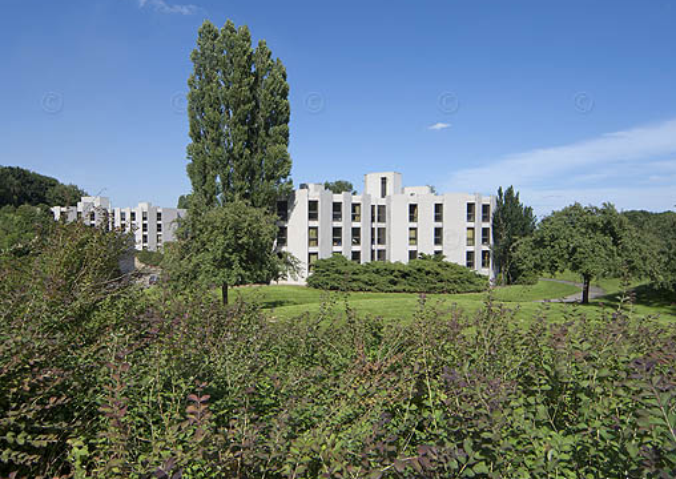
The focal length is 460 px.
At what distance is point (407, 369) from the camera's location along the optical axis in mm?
4334

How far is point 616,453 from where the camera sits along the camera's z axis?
2.94 meters

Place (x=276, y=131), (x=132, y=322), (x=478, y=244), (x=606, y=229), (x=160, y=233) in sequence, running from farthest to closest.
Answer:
(x=160, y=233), (x=478, y=244), (x=276, y=131), (x=606, y=229), (x=132, y=322)

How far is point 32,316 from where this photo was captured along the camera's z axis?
13.1 feet

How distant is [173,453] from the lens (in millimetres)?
2911

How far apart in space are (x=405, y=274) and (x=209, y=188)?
15347mm

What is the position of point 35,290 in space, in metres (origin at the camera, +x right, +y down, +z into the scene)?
(-3.19, 0.54, 4.65)

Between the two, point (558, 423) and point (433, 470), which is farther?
point (558, 423)

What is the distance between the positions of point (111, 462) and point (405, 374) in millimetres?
2472

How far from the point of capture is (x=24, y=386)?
3189mm

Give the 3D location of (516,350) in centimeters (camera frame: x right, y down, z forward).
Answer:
(213, 133, 554)

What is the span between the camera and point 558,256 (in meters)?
25.2

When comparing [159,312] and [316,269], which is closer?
[159,312]

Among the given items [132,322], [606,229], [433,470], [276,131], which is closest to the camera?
[433,470]

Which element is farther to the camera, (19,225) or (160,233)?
(160,233)

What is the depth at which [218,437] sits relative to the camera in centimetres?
288

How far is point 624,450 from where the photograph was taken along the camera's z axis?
112 inches

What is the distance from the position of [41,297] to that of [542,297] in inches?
1505

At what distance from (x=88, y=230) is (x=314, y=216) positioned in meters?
30.6

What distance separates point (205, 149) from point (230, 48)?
7.42 metres

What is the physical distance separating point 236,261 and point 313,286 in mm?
16641

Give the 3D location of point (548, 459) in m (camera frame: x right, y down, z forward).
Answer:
(1.40, 1.47, 3.08)

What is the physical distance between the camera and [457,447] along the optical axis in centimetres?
304
